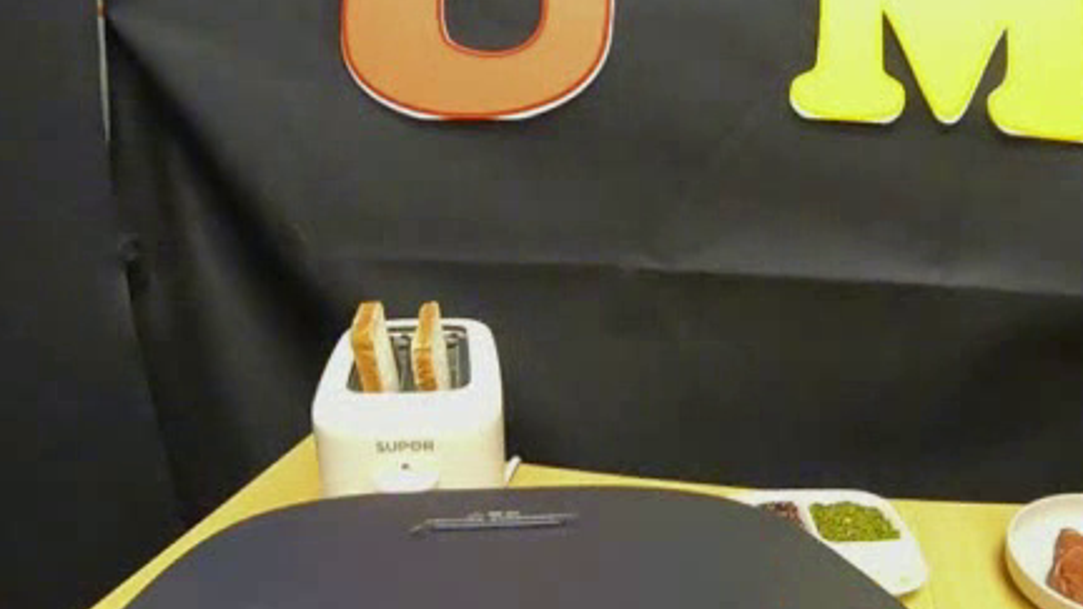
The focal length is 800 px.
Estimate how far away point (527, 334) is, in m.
0.79
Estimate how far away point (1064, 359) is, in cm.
71.9
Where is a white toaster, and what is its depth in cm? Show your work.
Location: (409, 409)
Endpoints: (312, 416), (499, 401)
Size in the image = sqrt((499 - 312)**2 + (416 - 401)**2) = 188 px
Actual size ~ 11.1 cm
Distance = focal length * actual size / size in the image = 800 * 11.1 / 188 = 47.2 cm
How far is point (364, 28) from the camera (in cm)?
72.3
